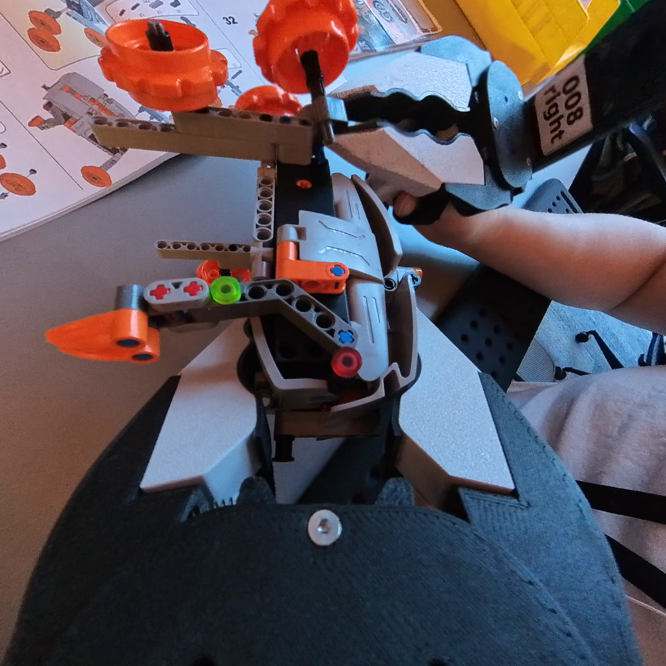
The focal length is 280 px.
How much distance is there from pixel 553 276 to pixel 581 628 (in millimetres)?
332

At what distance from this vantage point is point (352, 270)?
97 mm

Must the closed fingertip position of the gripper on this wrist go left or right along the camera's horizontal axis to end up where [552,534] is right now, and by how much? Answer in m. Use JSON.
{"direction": "right", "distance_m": 0.042}

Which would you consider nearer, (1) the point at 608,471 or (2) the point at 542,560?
(2) the point at 542,560

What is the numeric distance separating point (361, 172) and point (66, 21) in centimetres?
23.0

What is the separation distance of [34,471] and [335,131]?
8.72 inches

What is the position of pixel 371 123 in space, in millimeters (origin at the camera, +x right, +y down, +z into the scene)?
(17, -91, 121)

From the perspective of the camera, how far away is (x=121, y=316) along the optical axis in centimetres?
6.8

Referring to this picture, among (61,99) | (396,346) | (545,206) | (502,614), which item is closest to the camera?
(502,614)

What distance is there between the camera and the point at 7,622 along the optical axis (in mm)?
129

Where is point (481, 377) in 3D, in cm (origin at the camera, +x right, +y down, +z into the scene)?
(4.7, 1.4, 8.8)

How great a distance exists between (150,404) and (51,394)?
125mm

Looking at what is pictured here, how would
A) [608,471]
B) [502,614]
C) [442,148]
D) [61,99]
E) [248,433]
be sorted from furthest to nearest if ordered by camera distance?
[608,471] → [61,99] → [442,148] → [248,433] → [502,614]

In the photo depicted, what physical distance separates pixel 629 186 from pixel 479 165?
0.97m

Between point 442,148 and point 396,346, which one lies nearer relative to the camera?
point 396,346

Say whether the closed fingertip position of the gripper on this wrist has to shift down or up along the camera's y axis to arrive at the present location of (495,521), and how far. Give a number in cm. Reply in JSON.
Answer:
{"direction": "down", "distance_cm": 5.1}

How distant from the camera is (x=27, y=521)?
0.14 meters

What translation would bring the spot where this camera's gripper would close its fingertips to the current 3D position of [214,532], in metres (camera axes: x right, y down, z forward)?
(-0.021, 0.050, -0.103)

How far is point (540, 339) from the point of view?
1538 mm

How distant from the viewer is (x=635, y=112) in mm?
141

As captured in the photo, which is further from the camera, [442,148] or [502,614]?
[442,148]

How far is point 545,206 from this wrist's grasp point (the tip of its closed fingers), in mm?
396

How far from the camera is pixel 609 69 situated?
0.14 m

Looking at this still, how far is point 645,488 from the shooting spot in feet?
0.60

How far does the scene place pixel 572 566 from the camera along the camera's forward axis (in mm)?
48

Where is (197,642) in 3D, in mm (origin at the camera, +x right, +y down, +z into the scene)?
(-19, 43, 39)

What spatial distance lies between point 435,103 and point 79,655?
21.5cm
